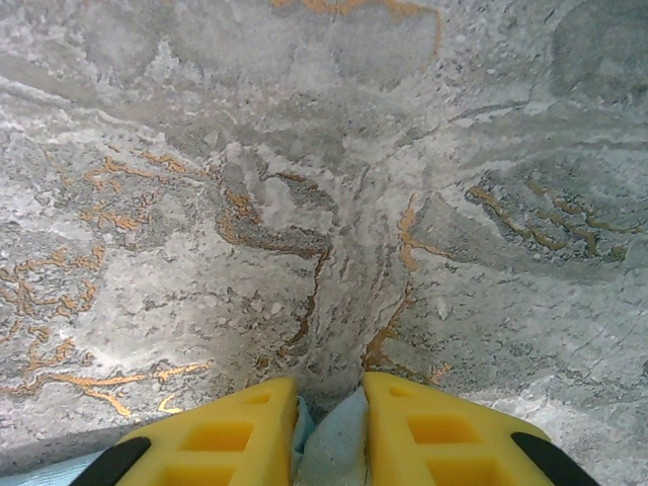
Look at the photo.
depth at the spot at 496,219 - 8.7 cm
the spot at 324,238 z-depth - 8.6 cm
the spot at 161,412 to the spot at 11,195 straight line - 5.8 cm
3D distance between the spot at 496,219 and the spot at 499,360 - 3.5 cm
